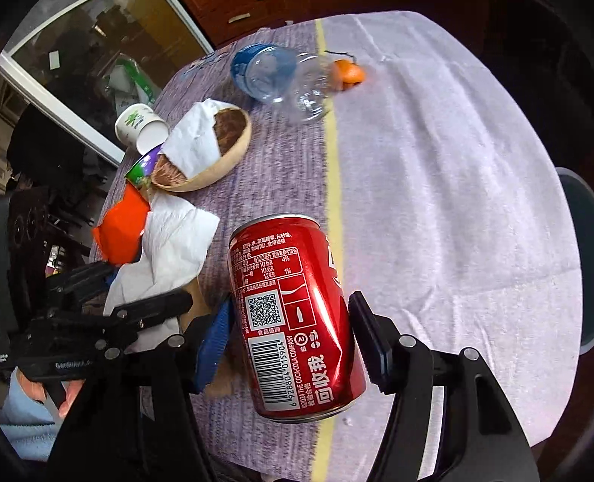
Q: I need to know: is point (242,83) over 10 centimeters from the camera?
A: yes
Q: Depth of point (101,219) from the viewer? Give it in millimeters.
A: about 271 millimeters
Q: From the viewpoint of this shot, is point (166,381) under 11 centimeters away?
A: yes
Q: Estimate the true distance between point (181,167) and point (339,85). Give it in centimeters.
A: about 17 centimeters
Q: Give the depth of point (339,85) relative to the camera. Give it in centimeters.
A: about 18 centimeters
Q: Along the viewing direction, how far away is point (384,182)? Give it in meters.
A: about 0.15 meters
